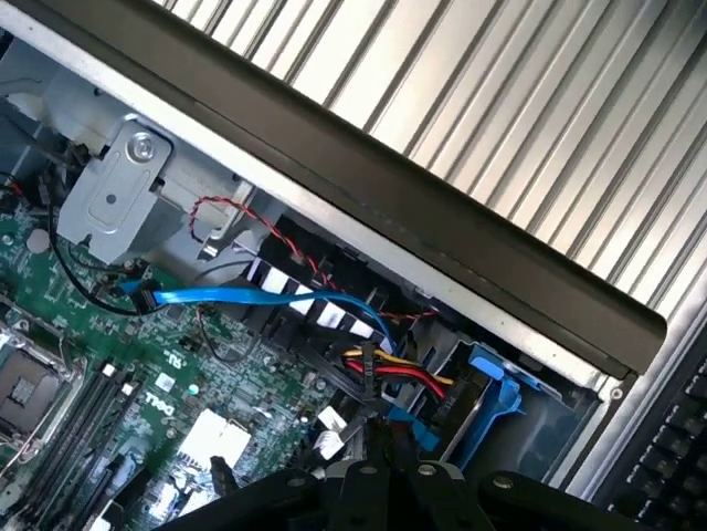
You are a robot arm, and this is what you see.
The distance from the camera to point (565,394) is 21.0cm.
The estimated depth of point (307,152) from the camera is 19.5cm.
Comparing point (441,30) and point (426,378), the smaller distance from the camera belongs to point (426,378).
